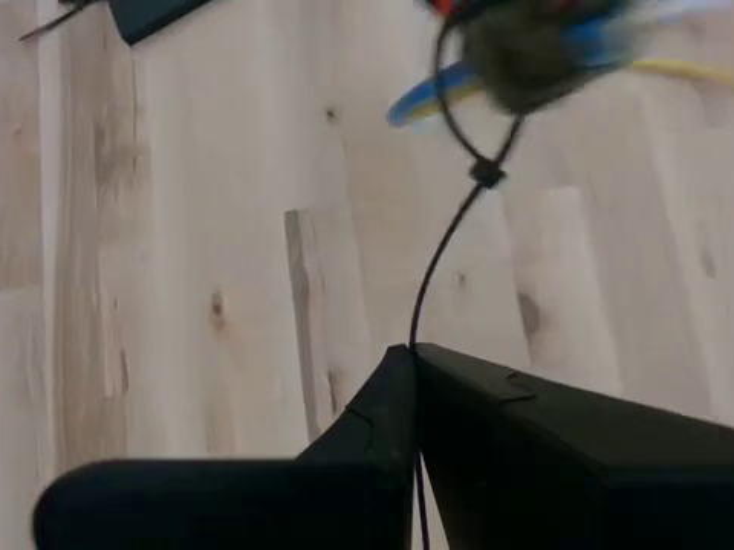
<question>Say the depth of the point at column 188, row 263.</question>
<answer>32.3 cm</answer>
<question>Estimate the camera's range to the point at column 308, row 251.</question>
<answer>30.9 cm</answer>
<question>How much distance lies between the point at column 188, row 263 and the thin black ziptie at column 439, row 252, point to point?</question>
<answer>16.2 cm</answer>
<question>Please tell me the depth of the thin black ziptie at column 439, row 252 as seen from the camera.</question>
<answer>29.4 cm</answer>
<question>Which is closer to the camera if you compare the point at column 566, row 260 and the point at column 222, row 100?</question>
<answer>the point at column 566, row 260</answer>
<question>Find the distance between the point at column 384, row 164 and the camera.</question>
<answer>30.8 cm</answer>
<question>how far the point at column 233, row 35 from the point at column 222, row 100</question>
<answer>4.7 cm</answer>
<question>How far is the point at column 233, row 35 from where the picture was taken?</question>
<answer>34.2 cm</answer>
